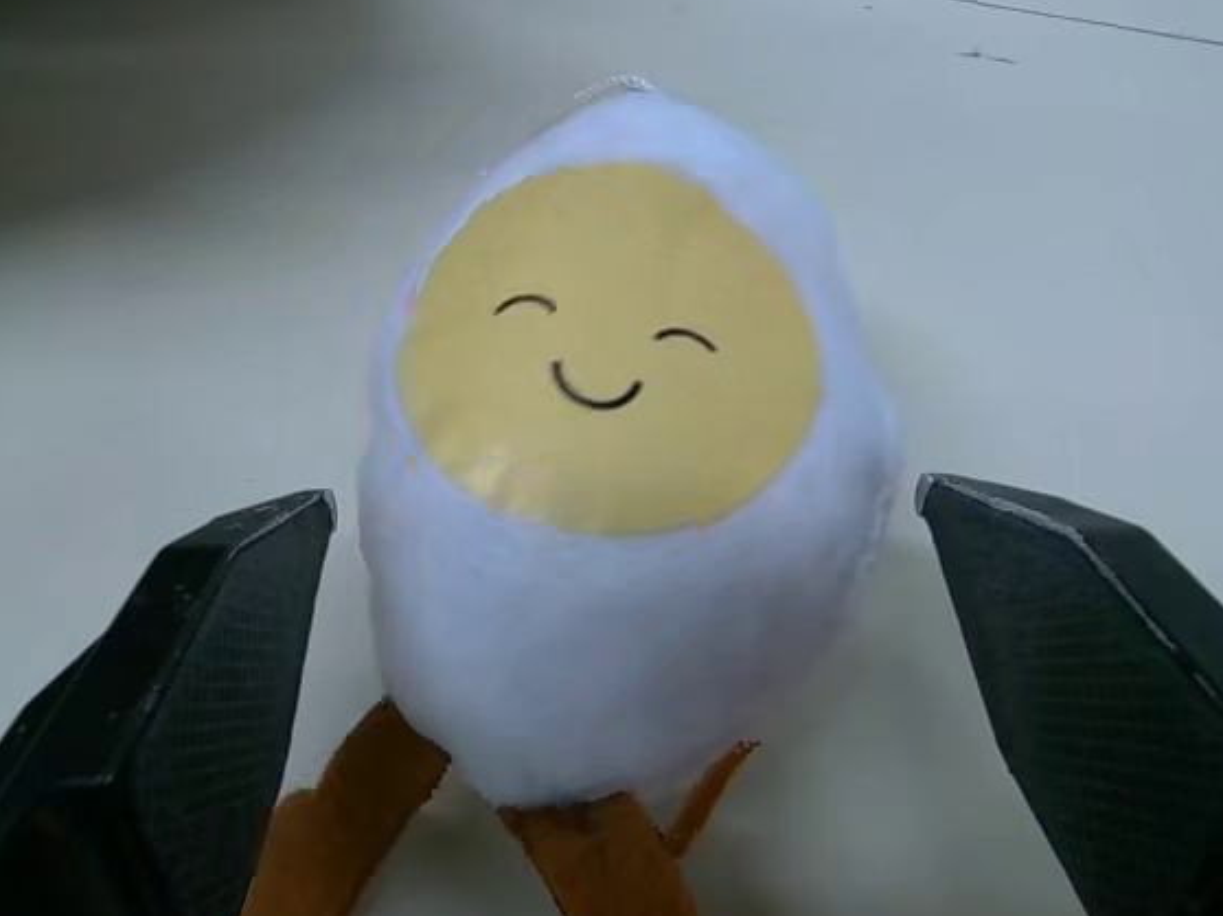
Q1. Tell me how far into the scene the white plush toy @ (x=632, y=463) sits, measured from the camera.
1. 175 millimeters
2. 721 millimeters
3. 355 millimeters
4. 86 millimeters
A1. 4

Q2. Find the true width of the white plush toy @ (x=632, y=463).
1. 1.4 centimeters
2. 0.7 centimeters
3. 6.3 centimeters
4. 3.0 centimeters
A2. 3

